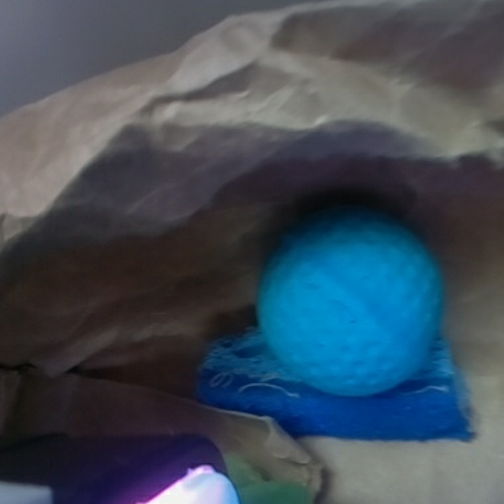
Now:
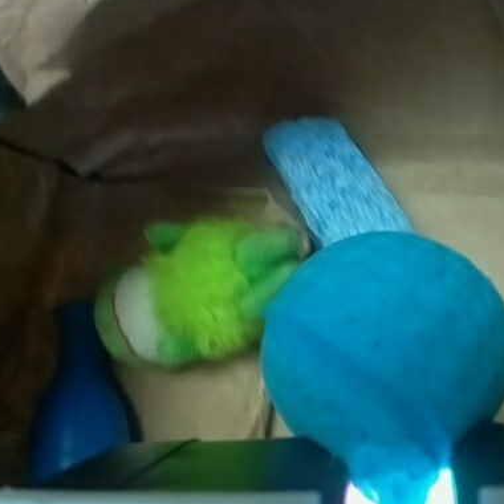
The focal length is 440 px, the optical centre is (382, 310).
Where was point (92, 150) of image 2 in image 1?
[65, 351]
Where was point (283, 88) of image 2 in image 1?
hidden
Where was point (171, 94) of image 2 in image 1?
[164, 295]
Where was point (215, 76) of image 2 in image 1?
[217, 278]
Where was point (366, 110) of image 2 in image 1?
hidden
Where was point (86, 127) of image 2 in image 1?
[58, 332]
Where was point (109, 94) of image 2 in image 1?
[86, 301]
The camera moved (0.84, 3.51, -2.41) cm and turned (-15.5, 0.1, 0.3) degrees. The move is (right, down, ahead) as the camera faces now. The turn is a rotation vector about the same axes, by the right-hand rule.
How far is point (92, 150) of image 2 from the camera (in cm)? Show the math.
Same point in image 1: (65, 351)
Lens distortion: too large to triangulate
Depth ~ 14.7 cm
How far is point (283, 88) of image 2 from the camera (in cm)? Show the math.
Same point in image 1: hidden, so can't triangulate
Depth ~ 14.2 cm
